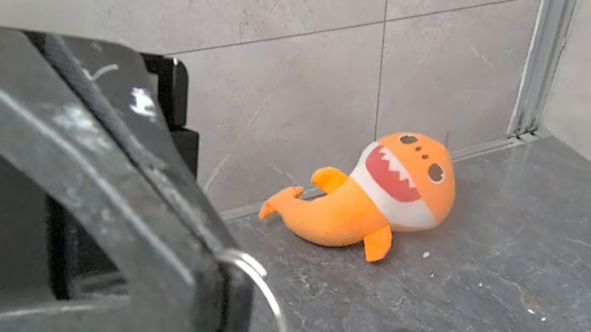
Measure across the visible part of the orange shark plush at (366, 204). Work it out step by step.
Physical size ≈ 18.9 cm
Opposite edges: (306, 239), (449, 157)
Apparent size = √((449 - 306)² + (239 - 157)²) = 165 px
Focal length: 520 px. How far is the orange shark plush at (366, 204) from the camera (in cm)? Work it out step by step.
Depth = focal length · physical size / apparent size = 520 · 18.9 / 165 = 59.6 cm
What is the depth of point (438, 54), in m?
0.76
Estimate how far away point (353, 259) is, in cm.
61.5
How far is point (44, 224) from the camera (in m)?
0.11
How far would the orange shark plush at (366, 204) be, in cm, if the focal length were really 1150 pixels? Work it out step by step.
Depth = focal length · physical size / apparent size = 1150 · 18.9 / 165 = 131.7 cm
